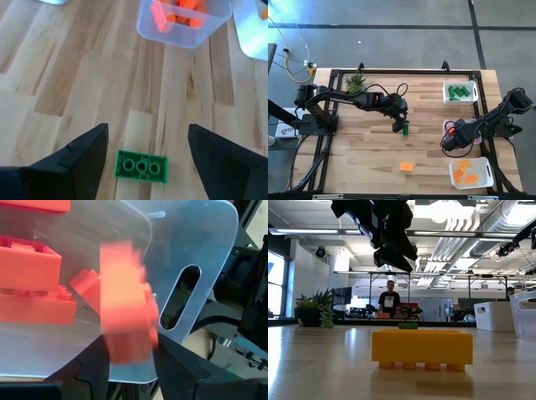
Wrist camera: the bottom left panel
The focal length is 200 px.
Measured in the wrist cam image, the blurred red-orange block @ column 125, row 313's vertical distance from the end effector's aim line is 2.1 centimeters up.
The lateral offset of the blurred red-orange block @ column 125, row 313 from the gripper fingertips is 0.5 centimeters left.
